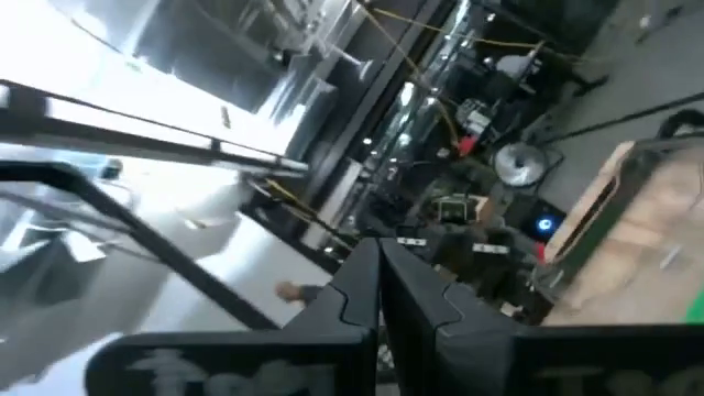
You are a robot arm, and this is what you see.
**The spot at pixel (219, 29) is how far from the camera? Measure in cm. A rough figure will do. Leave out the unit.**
298

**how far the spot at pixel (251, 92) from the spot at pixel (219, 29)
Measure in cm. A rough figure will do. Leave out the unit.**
76

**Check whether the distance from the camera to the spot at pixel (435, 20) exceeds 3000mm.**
yes

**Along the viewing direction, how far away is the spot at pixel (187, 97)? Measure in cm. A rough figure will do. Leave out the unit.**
305

